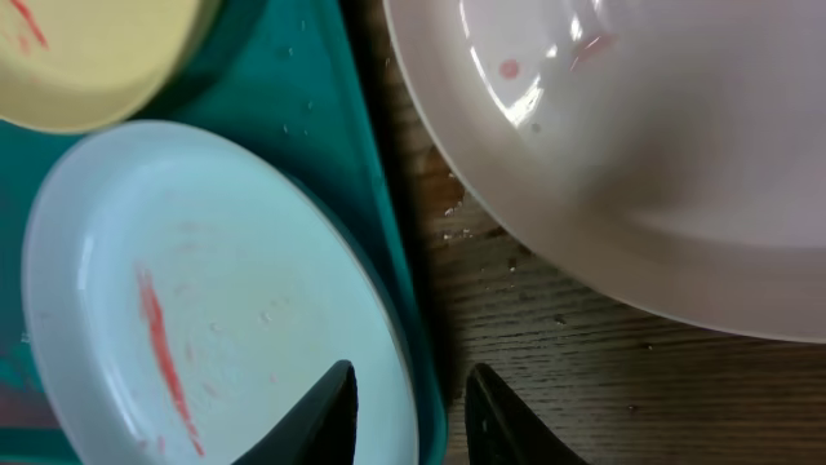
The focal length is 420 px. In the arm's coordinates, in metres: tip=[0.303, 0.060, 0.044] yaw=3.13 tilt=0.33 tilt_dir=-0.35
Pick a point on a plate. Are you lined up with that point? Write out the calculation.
Plate: pixel (201, 295)
Spot straight below the gripper: (456, 287)
Offset right in the image ~ -0.100 m
Offset up in the image ~ -0.014 m
Image right, in the arm's axes = (cos(yaw), sin(yaw)) = (cos(3.13), sin(3.13)) = (-1.000, 0.012)
Image up, in the arm's axes = (-sin(yaw), cos(yaw)) = (-0.012, -1.000)
Move = offset right * image right + offset up * image up = -0.100 * (-1.000, 0.012) + (-0.014) * (-0.012, -1.000) = (0.100, 0.013) m
Target = tip + move = (0.303, 0.060) + (0.100, 0.013) = (0.403, 0.073) m
Length of the move = sqrt(0.100**2 + 0.013**2) = 0.101 m
Lined up (within 0.02 m)? 0.101 >= 0.02, so no
